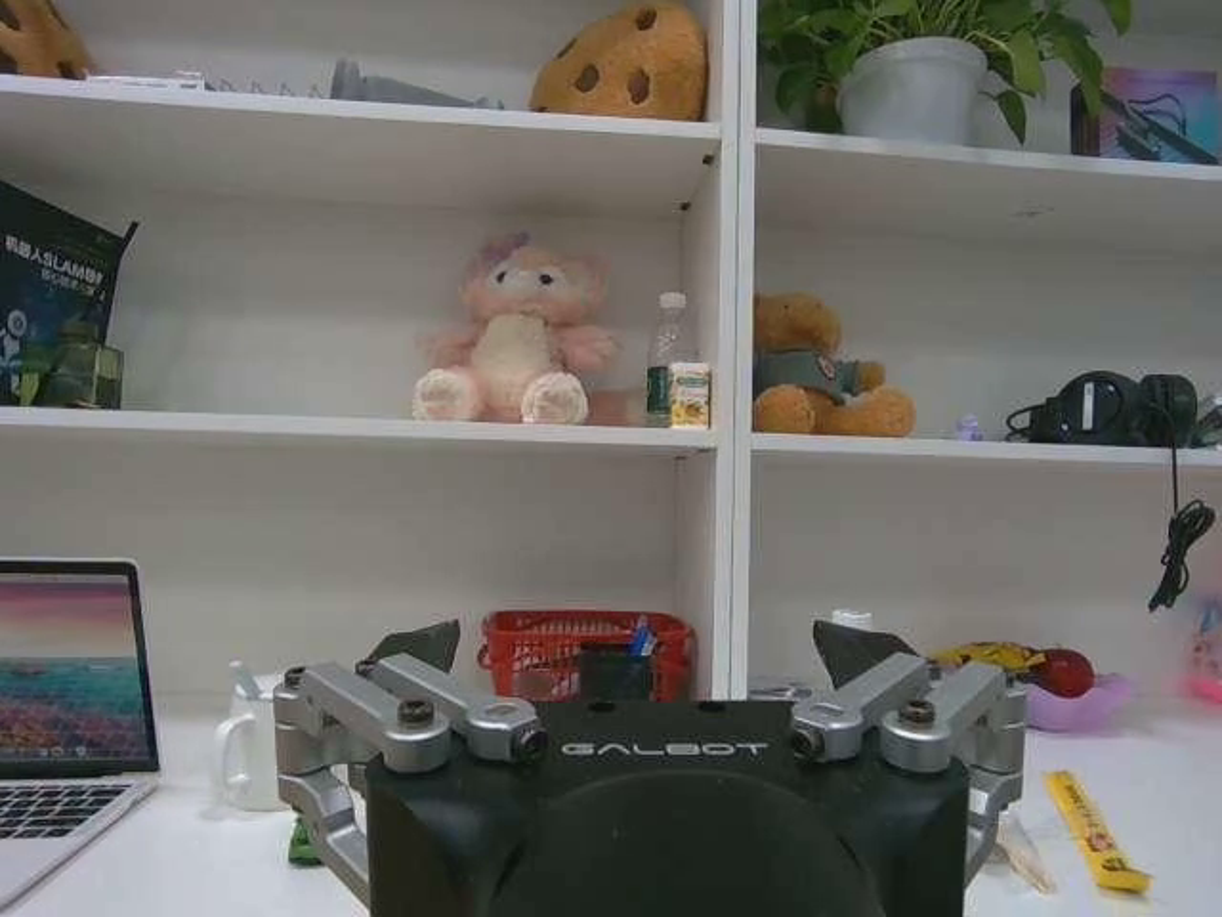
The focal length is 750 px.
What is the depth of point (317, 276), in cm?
101.6
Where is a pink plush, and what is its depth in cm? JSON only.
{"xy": [510, 367], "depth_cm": 89.2}
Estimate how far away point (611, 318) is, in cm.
104.8
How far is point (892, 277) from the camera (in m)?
1.093
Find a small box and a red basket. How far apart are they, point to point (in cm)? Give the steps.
Small box: pixel (690, 377), depth ~ 84.7 cm
Red basket: pixel (531, 648), depth ~ 84.4 cm
Difference in the image plane ~ 35.5 cm
Depth difference = 84.7 - 84.4 = 0.3 cm
Straight-line distance = sqrt(difference in the image plane**2 + depth difference**2) = sqrt(35.5**2 + 0.3**2) = 35.5 cm
